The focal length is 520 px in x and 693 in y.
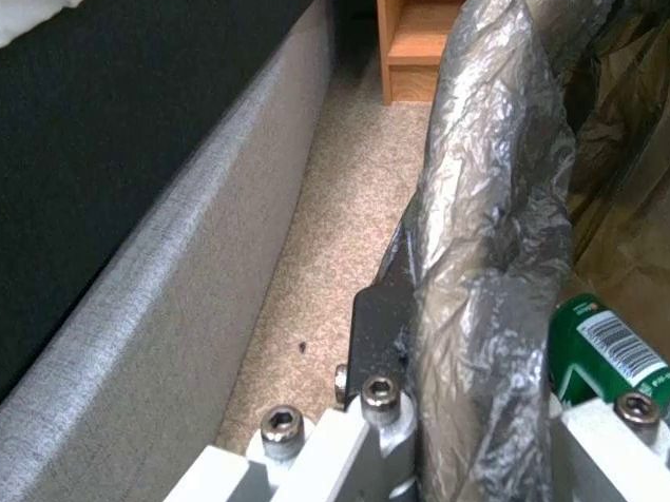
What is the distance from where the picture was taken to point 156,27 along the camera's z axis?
402 mm

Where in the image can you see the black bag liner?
(495,197)

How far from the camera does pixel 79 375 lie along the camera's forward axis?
1.121ft

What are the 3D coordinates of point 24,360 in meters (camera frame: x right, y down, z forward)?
(-0.188, 0.050, 0.333)

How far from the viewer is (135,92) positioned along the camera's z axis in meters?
0.389

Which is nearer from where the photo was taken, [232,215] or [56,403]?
[56,403]

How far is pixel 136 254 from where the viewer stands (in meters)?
0.396

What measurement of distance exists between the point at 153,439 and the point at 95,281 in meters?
0.097

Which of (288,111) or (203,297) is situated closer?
(203,297)

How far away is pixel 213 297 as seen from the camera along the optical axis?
1.515 ft

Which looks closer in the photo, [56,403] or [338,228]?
[56,403]

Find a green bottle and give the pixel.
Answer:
(610, 360)

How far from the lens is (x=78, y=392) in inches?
13.24

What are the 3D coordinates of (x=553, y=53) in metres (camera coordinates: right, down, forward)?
(0.054, -0.036, 0.120)

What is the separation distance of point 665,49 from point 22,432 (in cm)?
36.0

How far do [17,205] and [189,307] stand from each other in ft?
0.461

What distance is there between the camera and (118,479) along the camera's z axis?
0.369 meters

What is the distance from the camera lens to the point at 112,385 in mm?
354

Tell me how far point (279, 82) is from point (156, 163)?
0.649ft
